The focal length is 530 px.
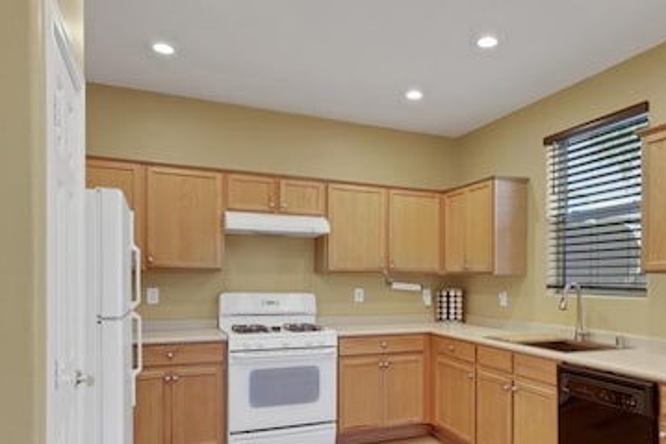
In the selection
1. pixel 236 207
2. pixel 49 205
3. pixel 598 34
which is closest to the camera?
pixel 49 205

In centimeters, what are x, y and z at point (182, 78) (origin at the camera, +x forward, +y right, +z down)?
(411, -104, -100)

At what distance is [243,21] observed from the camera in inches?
125

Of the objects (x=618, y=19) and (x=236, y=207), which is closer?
(x=618, y=19)

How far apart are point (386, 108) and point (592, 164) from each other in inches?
69.0

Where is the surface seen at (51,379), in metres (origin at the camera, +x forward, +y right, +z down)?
(1.57, -0.78, 0.45)

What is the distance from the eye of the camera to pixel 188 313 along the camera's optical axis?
4.39 metres

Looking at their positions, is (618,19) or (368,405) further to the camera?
(368,405)

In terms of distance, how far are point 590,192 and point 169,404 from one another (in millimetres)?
3281

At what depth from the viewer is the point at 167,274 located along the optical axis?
14.3ft

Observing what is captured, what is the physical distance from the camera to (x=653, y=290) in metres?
2.90

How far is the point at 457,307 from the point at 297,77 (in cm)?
253

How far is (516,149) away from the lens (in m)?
4.38

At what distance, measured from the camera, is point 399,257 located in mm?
4729

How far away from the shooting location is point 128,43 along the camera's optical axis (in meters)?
3.57

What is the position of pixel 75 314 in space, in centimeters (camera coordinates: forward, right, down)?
(216, -97, 37)

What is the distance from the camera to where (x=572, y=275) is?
145 inches

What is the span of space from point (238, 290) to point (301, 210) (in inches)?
33.4

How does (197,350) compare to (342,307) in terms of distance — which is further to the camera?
(342,307)

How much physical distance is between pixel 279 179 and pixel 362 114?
935 millimetres

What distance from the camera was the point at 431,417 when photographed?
421 cm

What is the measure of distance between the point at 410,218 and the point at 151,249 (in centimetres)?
218

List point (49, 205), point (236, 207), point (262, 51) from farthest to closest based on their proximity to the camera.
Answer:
point (236, 207) → point (262, 51) → point (49, 205)
